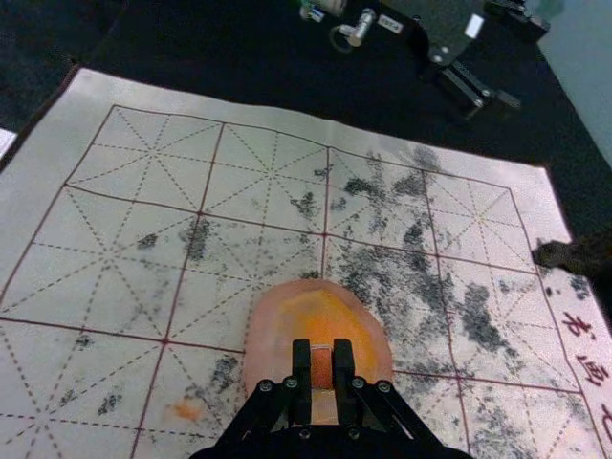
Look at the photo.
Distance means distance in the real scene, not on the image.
distance from pixel <119, 310> to pixel <86, 369> is roughly 3.8cm
The distance between the lens and pixel <589, 361> is 29.0cm.
From the viewpoint of this photo, pixel <517, 329> is 29.4cm away.
